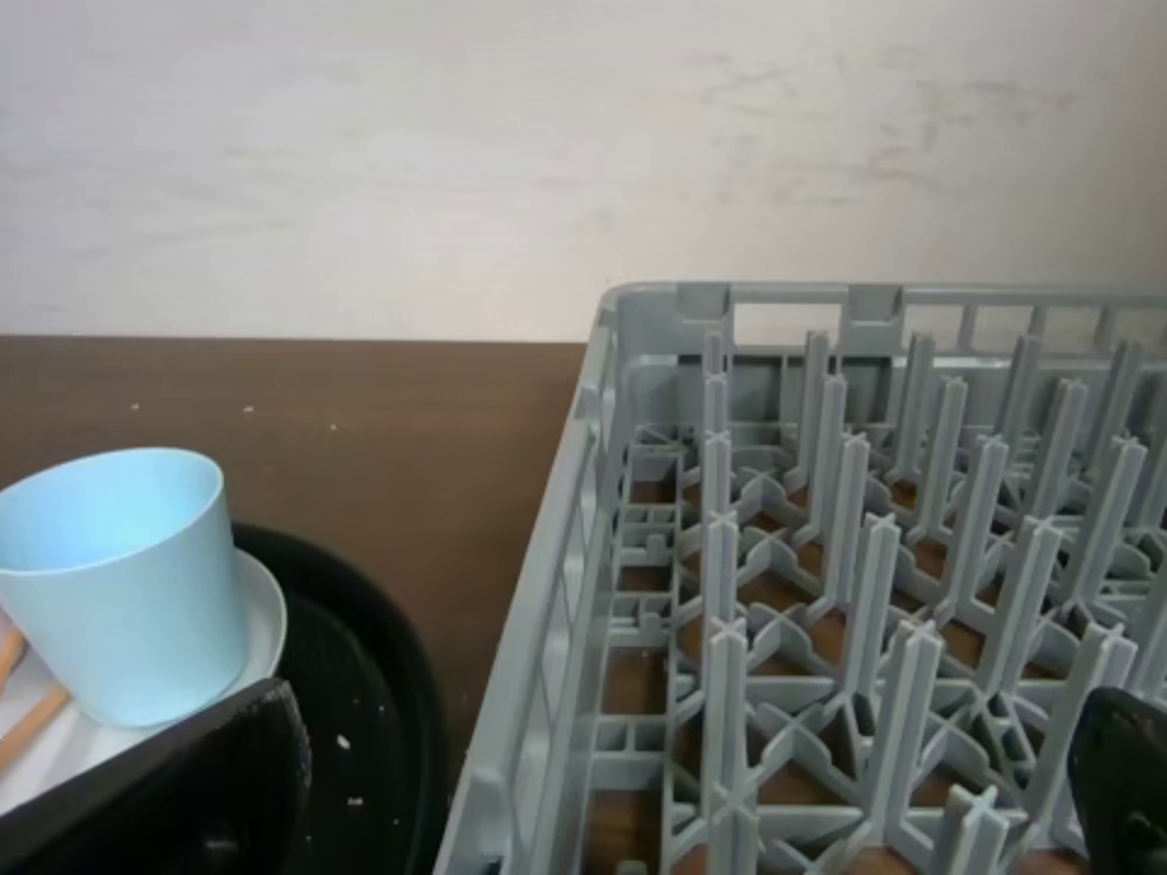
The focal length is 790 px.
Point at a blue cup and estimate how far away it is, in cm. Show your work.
Position in the image: (47, 548)
Endpoints: (85, 458), (125, 725)
Span in the image = sqrt((125 - 85)**2 + (725 - 458)**2) = 270 px
True span ~ 10.0 cm
Distance = focal length * true span / span in the image = 790 * 10.0 / 270 = 29.3 cm
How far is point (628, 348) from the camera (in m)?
0.443
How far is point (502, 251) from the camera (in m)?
0.601
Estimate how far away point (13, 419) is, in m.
0.524
